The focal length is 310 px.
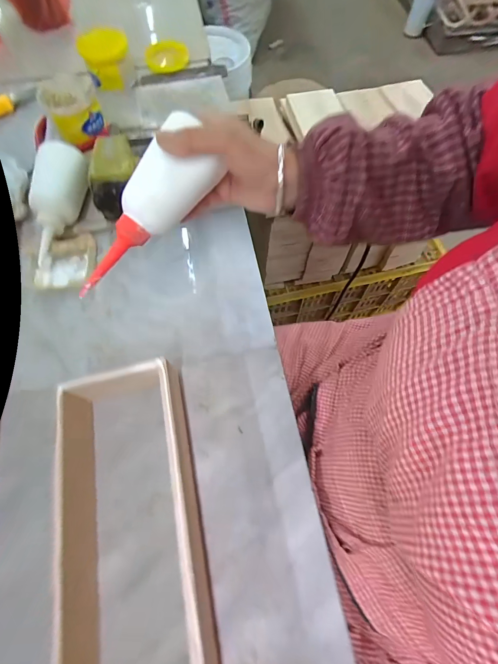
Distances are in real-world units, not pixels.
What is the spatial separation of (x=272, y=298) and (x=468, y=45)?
209.0 centimetres

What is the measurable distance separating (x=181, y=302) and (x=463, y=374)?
31.0 cm

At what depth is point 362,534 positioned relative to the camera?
259mm

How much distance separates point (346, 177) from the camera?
268mm

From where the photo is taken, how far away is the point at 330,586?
268 millimetres

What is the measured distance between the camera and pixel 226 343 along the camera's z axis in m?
0.366

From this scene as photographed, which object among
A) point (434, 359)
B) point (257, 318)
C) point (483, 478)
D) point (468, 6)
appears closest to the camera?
point (483, 478)

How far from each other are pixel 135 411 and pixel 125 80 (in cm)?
57.4

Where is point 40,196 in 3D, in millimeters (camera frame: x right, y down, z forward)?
(-255, -165, 382)

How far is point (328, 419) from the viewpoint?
331 millimetres

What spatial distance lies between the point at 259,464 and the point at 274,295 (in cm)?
57.6

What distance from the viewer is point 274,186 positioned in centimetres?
28.0

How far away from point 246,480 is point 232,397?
0.269 ft

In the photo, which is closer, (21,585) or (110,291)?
(21,585)

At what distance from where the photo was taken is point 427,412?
15.6cm

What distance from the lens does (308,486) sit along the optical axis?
0.987 ft

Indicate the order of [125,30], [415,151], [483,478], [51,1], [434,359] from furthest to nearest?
[125,30], [51,1], [415,151], [434,359], [483,478]

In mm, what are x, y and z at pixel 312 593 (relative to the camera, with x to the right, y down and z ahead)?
(54, 222, 266)

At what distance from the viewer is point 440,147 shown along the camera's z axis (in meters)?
0.264

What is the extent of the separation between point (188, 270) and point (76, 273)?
0.471 feet

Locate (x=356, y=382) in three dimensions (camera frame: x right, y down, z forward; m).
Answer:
(0.107, 0.051, 0.312)

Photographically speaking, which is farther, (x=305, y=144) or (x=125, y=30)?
(x=125, y=30)

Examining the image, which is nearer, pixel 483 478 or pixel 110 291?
pixel 483 478
